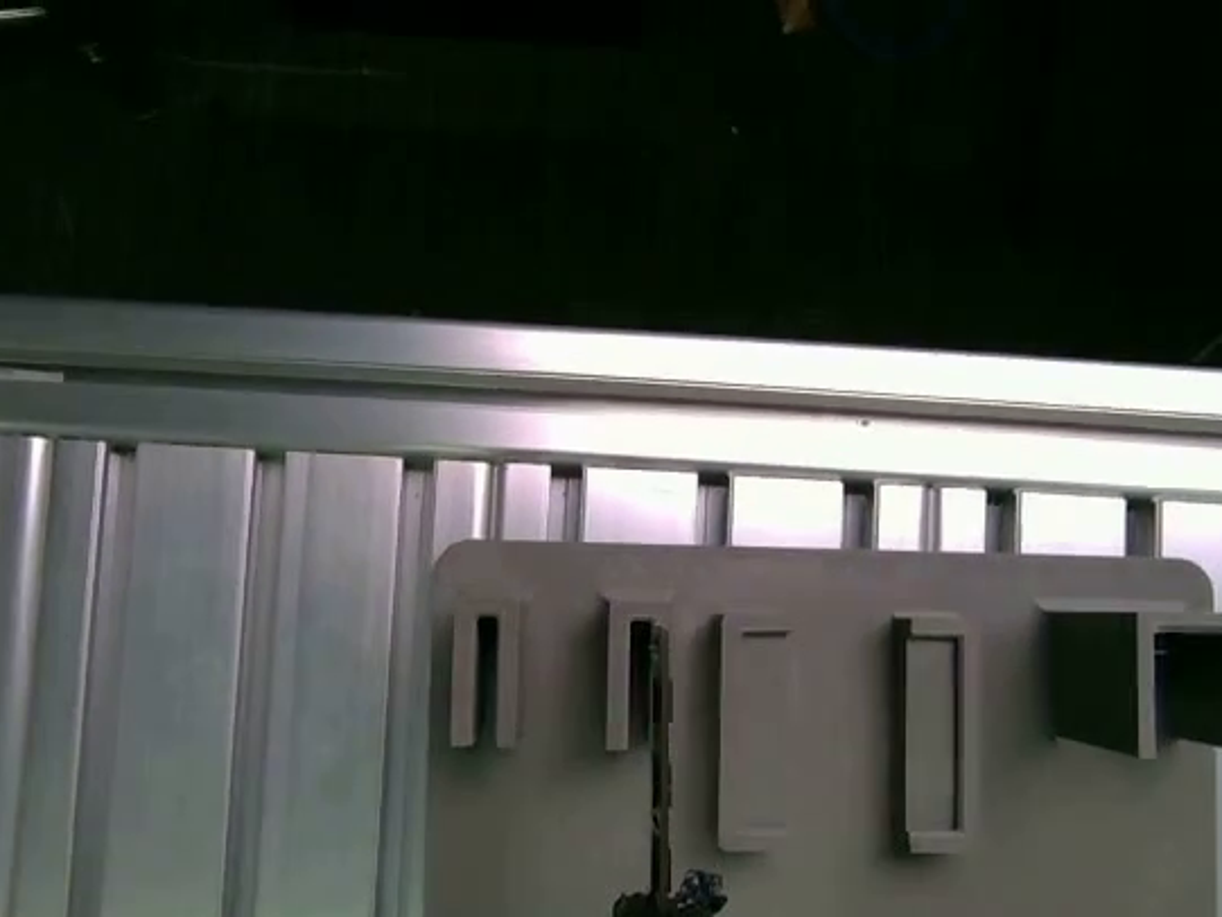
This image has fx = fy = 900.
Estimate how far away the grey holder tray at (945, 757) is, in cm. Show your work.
Actual size ≈ 20.6 cm
Opposite edges: (430, 802), (1214, 822)
Size in pixels = sqrt((1214 - 430)^2 + (822 - 802)^2) = 784 px
Distance = focal length * actual size / size in pixels = 900 * 20.6 / 784 = 23.6 cm
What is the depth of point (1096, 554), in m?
0.243
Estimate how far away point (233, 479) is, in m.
0.236
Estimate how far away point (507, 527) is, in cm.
23.7
